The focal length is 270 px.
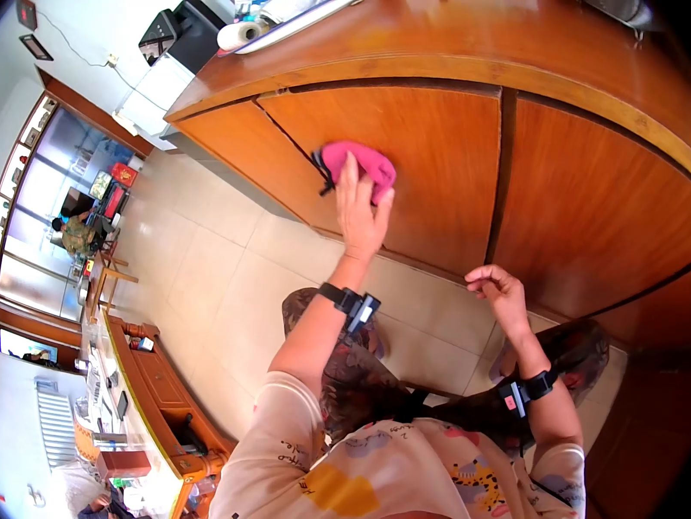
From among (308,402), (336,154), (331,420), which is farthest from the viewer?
(331,420)

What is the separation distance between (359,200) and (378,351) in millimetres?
602

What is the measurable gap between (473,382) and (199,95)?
1.10 m

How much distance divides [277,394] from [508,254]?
0.46 m

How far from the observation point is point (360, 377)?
50.7 centimetres

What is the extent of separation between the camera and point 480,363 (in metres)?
0.74

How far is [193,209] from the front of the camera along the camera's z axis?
173.8cm

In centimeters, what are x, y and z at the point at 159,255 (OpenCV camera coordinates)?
(-156.8, -4.3, 184.9)

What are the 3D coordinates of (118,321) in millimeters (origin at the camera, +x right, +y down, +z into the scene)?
(-1440, 396, 1205)

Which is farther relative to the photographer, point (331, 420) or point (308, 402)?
point (331, 420)

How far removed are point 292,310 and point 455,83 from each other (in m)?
0.48

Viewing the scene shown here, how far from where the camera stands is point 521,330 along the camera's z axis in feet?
0.98

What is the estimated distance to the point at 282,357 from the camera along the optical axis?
363 mm

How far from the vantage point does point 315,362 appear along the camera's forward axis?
1.220 feet

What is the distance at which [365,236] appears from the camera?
1.293ft

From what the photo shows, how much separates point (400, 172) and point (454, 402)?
1.359 feet

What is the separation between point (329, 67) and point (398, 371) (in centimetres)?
86.8

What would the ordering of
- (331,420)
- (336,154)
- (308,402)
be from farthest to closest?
(331,420), (336,154), (308,402)

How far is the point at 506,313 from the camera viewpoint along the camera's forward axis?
0.31 meters

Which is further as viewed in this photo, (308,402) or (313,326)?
(313,326)

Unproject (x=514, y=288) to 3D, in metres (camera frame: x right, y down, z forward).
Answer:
(0.239, 0.040, 0.318)

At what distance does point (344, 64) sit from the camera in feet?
0.65
